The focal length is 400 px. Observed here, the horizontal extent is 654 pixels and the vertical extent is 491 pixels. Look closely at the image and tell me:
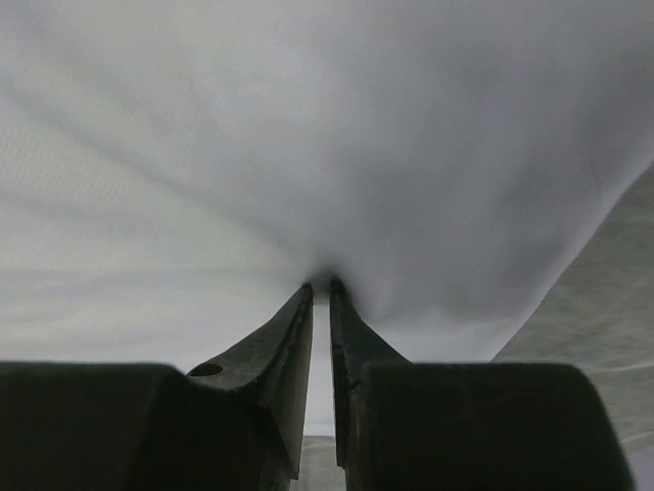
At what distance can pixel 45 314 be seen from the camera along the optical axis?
159mm

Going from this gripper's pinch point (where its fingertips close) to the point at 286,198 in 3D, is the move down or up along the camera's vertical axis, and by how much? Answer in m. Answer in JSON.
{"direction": "up", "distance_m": 0.032}

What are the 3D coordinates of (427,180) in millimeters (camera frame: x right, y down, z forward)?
(28, -19, 120)

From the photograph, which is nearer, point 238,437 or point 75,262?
point 238,437

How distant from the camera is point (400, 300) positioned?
161 mm

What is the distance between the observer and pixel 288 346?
9.8 centimetres

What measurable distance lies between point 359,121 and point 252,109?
0.090 feet

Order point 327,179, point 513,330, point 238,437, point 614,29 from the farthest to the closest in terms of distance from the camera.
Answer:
point 513,330
point 327,179
point 614,29
point 238,437

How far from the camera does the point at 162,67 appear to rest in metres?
0.095

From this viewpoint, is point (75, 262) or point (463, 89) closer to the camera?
point (463, 89)

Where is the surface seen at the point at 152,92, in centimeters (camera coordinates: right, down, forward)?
(-4.5, -3.8, 10.0)

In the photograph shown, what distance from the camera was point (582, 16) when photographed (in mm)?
85

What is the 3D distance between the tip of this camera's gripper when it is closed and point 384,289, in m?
0.025

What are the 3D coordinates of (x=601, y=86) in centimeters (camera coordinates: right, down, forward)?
(6.6, -3.9, 9.9)

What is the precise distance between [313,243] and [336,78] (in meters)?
0.056

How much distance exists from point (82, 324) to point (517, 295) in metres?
0.177

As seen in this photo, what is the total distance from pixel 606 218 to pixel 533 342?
78 mm

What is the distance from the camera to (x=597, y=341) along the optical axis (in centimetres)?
18.2

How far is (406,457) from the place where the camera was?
1.33 inches

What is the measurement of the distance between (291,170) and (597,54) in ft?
0.263

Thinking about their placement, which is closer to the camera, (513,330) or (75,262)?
(75,262)

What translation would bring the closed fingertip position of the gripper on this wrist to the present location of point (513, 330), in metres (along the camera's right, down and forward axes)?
(0.084, 0.020, 0.026)

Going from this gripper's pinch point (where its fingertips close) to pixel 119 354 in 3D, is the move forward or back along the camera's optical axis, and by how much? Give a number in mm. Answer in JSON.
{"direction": "forward", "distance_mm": 31}

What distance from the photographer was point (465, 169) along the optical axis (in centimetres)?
11.8

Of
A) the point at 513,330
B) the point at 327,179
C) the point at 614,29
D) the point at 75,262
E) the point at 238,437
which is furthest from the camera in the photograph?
the point at 513,330

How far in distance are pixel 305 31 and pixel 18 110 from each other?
0.242 feet

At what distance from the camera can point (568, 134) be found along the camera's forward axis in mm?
110
